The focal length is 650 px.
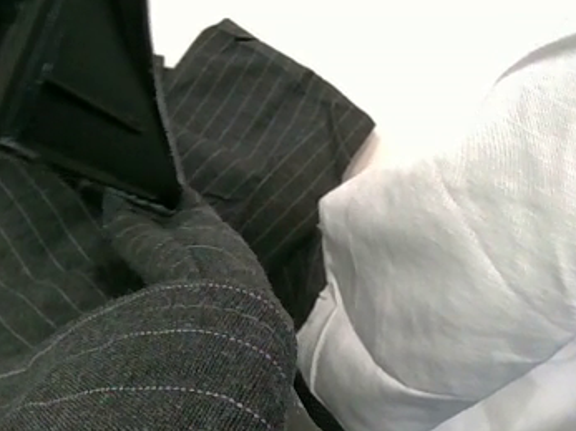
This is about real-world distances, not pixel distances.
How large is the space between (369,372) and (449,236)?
7.9 cm

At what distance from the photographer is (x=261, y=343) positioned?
11.4cm

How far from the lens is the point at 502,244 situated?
159mm

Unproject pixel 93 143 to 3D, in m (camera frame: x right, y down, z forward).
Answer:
(-0.062, -0.023, 0.211)

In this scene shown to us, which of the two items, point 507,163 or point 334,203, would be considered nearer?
point 507,163

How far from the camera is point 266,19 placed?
1.700 feet

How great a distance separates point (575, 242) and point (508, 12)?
485 mm

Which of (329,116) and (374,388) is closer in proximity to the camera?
(374,388)

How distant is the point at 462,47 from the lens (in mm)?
543

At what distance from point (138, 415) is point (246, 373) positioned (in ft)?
0.07

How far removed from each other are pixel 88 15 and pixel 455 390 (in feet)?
0.53

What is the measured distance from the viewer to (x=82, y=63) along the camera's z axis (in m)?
0.20

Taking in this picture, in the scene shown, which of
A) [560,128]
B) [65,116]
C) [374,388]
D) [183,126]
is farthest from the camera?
[183,126]

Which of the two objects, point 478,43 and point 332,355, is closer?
point 332,355

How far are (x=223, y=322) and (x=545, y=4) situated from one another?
56.5 centimetres

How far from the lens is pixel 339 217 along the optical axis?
0.817 feet

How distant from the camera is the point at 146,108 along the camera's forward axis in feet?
0.73

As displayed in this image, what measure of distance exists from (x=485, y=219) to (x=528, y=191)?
0.055 feet

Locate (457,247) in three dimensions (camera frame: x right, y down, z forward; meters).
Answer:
(0.045, 0.009, 0.175)

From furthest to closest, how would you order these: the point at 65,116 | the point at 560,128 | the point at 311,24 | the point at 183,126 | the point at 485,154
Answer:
the point at 311,24 > the point at 183,126 > the point at 65,116 > the point at 485,154 > the point at 560,128

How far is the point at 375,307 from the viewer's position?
0.23 meters

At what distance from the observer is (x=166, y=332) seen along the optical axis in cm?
11.2

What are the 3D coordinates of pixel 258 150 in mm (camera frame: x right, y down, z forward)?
(-20, -41, 430)
